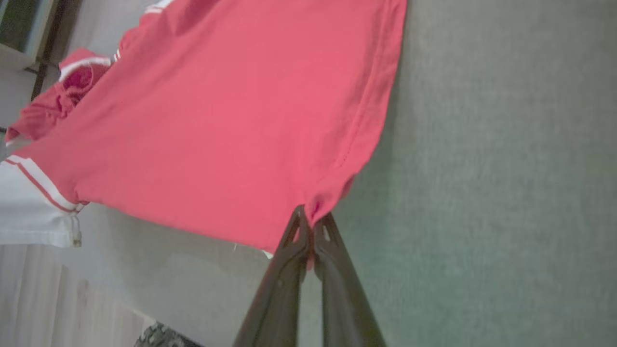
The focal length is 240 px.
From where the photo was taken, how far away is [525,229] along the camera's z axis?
0.478 feet

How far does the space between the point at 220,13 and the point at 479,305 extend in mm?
358

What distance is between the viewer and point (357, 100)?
17.8 cm

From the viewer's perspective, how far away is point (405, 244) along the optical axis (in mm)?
174

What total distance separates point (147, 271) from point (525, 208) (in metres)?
0.395

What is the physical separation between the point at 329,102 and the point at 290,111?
0.116ft

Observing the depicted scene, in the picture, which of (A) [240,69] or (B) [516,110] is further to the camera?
(A) [240,69]

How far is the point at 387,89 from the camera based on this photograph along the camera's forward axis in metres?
0.180

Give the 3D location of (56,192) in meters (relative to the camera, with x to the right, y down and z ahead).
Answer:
(-0.238, -0.001, 0.214)

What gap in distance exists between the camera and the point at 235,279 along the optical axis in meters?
0.239

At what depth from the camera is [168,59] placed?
26.3 cm

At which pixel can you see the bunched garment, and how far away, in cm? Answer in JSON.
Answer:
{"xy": [217, 121], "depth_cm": 22.4}

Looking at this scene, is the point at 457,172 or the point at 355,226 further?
the point at 355,226

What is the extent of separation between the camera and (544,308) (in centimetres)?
13.9

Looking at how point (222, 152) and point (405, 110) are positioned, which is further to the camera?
point (222, 152)

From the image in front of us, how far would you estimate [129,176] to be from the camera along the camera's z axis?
0.215 m

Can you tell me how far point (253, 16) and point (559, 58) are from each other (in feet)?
0.840

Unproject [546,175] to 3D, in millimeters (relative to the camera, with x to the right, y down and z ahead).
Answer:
(149, -11, 143)
